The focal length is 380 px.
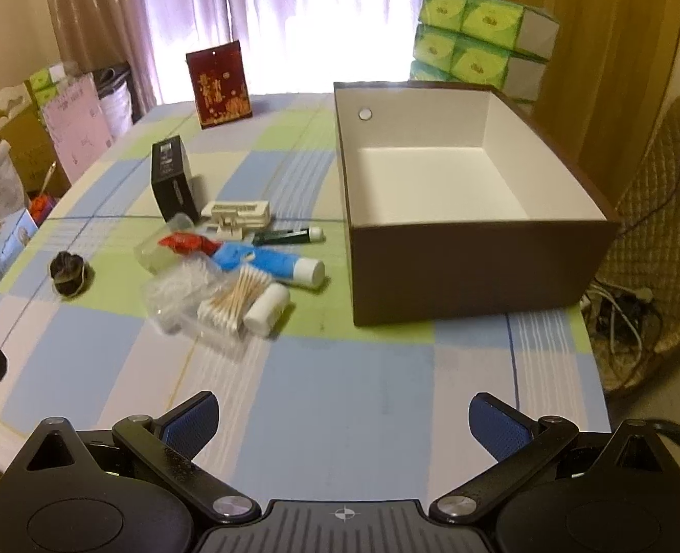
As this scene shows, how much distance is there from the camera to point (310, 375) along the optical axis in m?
0.32

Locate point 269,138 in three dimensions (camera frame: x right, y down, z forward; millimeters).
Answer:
(-121, -239, 628)

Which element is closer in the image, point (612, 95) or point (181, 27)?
point (612, 95)

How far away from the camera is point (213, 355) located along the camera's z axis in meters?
0.34

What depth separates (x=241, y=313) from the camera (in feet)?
1.14

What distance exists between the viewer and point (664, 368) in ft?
2.01

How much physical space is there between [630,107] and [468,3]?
1.631ft

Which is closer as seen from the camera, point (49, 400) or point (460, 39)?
point (49, 400)

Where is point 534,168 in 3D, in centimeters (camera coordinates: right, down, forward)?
(24.1, -13.8, 42.1)

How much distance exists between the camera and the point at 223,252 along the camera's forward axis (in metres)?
0.43

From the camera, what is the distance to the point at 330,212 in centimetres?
47.7

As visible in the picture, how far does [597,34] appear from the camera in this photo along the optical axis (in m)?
0.56

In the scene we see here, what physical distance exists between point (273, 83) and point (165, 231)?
134.3 centimetres

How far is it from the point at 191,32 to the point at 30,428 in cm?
164.5

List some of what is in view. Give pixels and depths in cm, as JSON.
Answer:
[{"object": "red gift bag", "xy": [219, 84], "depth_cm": 61.8}, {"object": "dark scrunchie", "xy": [68, 273], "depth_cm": 38.1}, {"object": "blue tube", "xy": [268, 262], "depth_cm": 39.1}, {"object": "empty brown box", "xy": [473, 267], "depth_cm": 30.1}, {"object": "black carton", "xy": [173, 178], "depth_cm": 42.4}, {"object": "white vial", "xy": [267, 303], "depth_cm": 34.5}]

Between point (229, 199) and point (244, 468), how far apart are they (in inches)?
14.24

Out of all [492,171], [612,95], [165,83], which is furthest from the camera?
[165,83]

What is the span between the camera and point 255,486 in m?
0.25
